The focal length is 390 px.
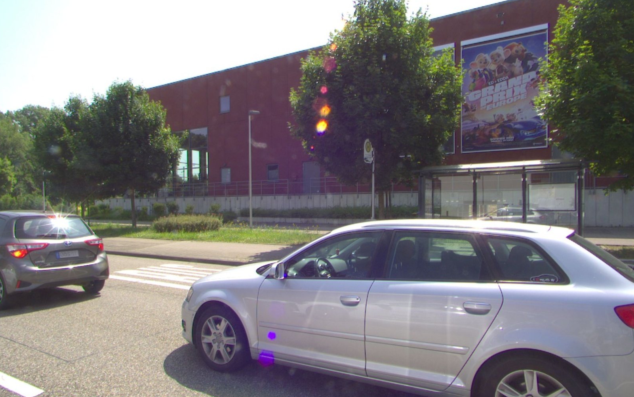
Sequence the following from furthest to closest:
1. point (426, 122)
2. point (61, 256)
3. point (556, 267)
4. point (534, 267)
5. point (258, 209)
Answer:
point (258, 209) > point (426, 122) > point (61, 256) > point (534, 267) > point (556, 267)

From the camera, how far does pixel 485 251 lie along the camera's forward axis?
2748mm

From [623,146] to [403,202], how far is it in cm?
1386

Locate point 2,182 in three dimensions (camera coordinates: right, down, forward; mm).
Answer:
(-33491, -1690, 39562)

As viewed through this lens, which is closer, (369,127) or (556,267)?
(556,267)

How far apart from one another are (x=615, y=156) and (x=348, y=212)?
14.7 m

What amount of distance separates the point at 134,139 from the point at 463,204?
1833 cm

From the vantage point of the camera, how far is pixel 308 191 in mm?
28957

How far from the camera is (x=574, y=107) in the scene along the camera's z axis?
10.1 m

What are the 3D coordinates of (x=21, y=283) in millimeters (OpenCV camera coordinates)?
(-4510, 1237, 5651)

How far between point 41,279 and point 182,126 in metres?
31.4

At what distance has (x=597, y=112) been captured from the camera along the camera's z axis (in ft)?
32.5

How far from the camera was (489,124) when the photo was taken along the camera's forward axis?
23136 mm

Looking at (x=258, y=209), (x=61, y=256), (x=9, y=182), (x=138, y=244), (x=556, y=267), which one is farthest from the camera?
(x=9, y=182)

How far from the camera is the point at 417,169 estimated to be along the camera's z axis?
1291 centimetres

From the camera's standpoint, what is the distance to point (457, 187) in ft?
78.5

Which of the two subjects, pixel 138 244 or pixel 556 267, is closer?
pixel 556 267

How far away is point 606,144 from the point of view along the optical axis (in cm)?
1009

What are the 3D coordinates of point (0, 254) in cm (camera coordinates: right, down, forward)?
(-488, 82, 571)

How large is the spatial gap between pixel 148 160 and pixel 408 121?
14.9m

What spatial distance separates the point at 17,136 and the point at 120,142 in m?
73.1

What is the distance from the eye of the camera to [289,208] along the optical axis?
27.6 m

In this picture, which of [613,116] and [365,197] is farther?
[365,197]
